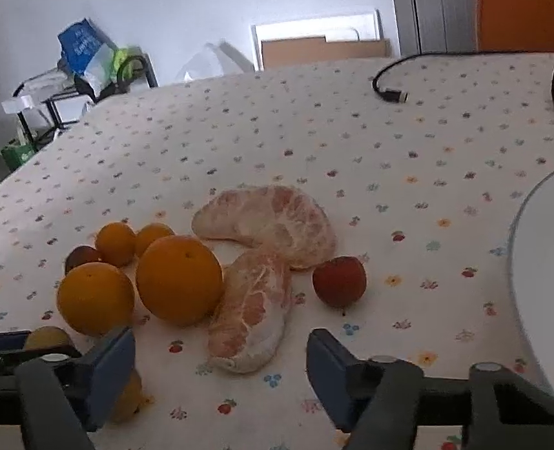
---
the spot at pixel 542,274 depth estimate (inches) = 6.7
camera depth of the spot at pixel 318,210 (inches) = 10.1
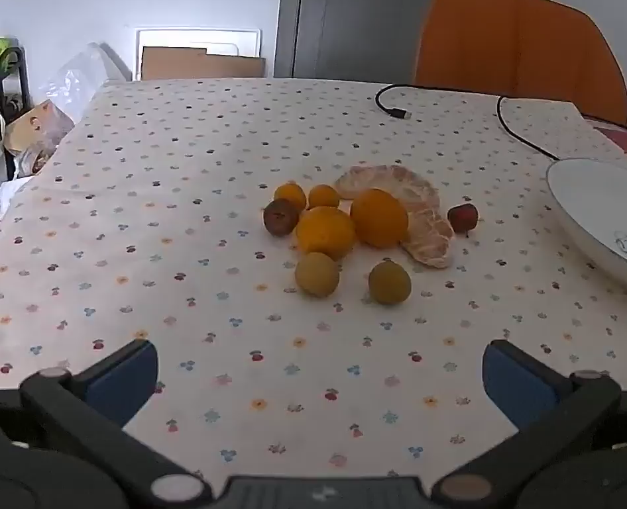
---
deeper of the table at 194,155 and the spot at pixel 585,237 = table at 194,155
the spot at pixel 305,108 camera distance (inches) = 22.0
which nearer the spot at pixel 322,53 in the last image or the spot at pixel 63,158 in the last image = spot at pixel 63,158 in the last image
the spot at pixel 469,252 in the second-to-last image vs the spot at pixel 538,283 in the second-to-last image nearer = spot at pixel 538,283 in the second-to-last image
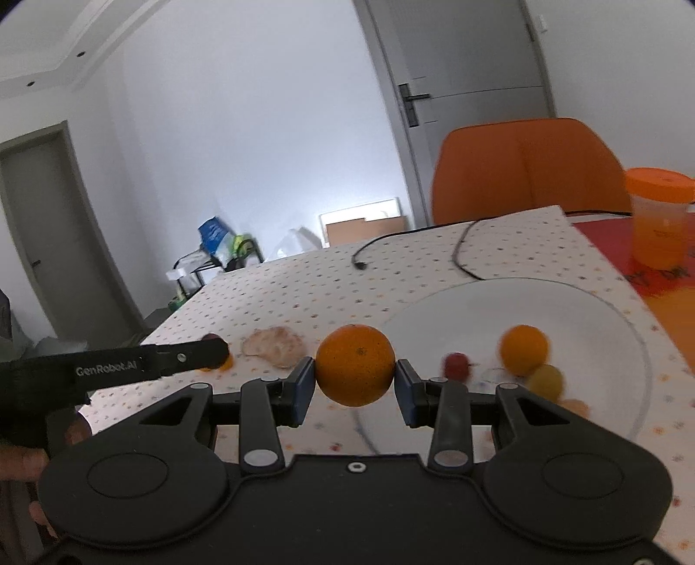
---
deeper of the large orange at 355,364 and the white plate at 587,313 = white plate
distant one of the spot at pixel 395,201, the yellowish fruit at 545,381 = spot at pixel 395,201
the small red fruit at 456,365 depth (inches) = 8.9
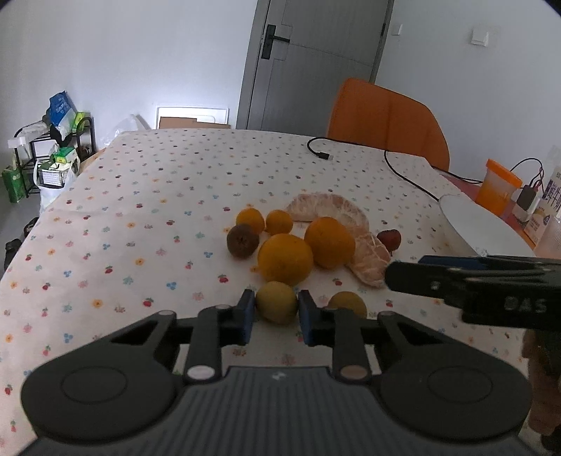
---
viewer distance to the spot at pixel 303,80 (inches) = 58.4
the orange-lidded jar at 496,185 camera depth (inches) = 16.5
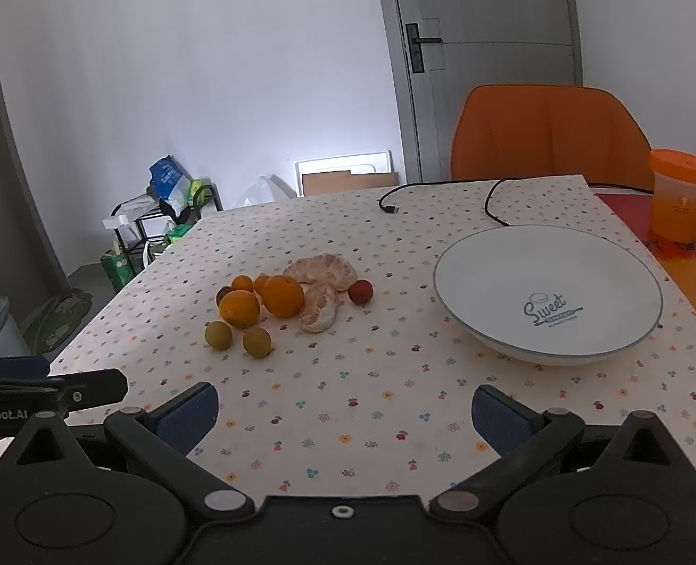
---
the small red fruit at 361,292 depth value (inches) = 15.1
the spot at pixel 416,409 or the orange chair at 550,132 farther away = orange chair at 550,132
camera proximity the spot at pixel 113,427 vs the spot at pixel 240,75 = spot at pixel 113,427
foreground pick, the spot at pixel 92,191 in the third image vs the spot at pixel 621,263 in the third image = spot at pixel 621,263 in the third image
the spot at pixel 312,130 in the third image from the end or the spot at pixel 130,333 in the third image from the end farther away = spot at pixel 130,333 in the third image from the end
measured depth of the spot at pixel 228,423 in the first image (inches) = 7.1
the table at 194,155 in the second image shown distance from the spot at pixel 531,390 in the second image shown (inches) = 15.6
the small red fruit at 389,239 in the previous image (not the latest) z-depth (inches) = 9.5
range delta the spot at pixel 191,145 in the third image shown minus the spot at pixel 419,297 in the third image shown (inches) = 56.1
